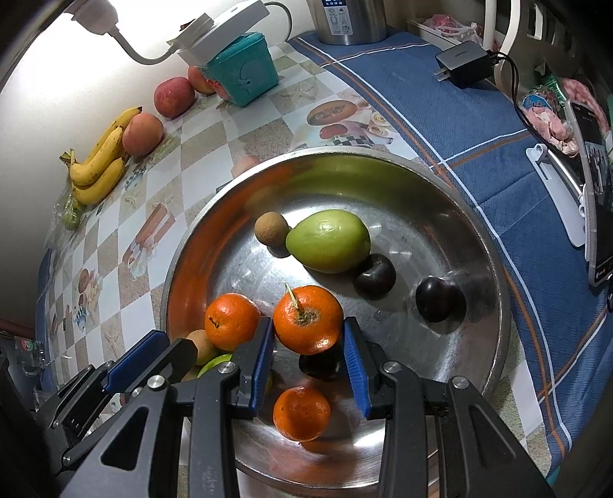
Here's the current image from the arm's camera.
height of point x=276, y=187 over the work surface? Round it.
2 cm
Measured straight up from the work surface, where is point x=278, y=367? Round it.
0 cm
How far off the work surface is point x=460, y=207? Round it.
3 cm
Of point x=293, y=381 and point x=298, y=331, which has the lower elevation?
point x=293, y=381
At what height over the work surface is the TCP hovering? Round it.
3 cm
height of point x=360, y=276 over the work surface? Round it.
2 cm
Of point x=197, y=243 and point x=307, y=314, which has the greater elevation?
point x=307, y=314
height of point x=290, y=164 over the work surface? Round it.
3 cm
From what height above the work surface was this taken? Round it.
16 cm
